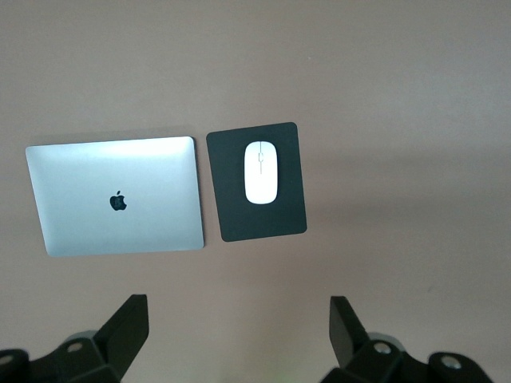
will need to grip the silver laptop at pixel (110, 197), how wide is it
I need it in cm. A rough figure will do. It measures about 21 cm.
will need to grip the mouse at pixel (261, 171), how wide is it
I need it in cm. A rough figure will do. It measures about 6 cm.
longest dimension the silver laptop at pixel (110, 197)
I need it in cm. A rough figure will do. Around 31 cm, longest side.
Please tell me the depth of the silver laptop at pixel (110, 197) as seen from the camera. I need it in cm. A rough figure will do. That's 57 cm.
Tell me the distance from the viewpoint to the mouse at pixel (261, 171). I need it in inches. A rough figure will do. About 21 in.
